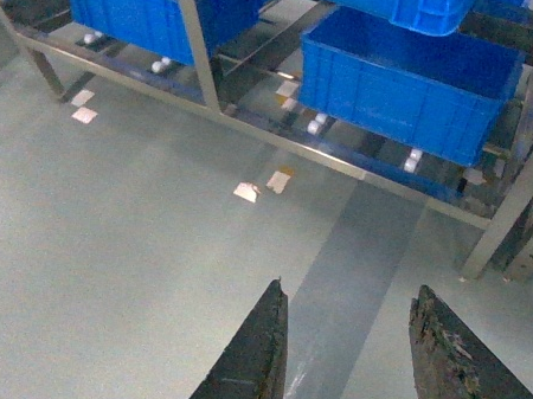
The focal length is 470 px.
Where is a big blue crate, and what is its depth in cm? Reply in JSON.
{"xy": [432, 94], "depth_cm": 90.3}
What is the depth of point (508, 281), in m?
1.10
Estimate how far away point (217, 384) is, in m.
0.07
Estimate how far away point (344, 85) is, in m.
0.99
